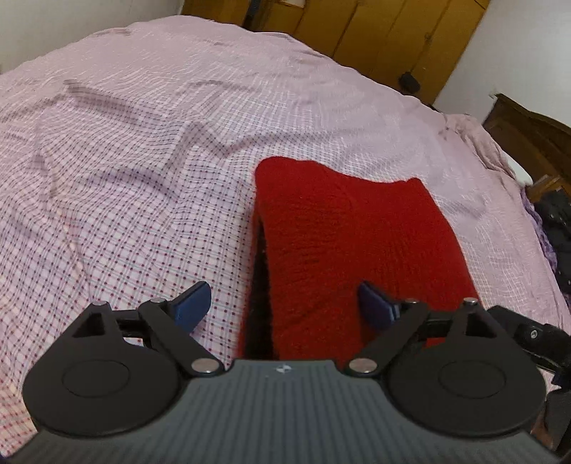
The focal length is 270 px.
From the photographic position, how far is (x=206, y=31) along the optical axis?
74.2 centimetres

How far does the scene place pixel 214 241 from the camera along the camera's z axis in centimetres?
20.6

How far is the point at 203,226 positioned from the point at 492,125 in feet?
6.747

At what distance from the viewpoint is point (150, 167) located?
0.713 ft

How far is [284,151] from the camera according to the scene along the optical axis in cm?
32.9

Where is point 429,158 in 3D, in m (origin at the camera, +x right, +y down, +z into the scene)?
(0.329, -0.157, 0.542)

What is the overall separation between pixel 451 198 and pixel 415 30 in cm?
246.0

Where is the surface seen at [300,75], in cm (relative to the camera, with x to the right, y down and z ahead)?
(3.9, -41.2, 64.6)

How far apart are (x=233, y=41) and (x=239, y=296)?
85.0 centimetres

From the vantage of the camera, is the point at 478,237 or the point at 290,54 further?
the point at 290,54

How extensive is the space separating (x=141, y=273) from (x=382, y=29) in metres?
2.725

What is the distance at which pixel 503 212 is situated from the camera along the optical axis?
576 millimetres

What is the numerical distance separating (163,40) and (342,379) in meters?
0.792

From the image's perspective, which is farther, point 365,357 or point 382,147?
point 382,147

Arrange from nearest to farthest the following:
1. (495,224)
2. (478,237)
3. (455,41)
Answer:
(478,237) < (495,224) < (455,41)

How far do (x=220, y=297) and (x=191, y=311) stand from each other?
57 mm

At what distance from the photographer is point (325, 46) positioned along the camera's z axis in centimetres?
206.8

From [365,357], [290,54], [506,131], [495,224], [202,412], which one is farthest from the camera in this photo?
[506,131]

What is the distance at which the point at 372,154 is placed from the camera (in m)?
0.435

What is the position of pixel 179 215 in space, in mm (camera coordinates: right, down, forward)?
(-88, -10, 211)

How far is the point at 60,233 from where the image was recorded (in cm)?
14.8

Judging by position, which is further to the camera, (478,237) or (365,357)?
(478,237)

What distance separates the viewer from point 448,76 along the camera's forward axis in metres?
2.076
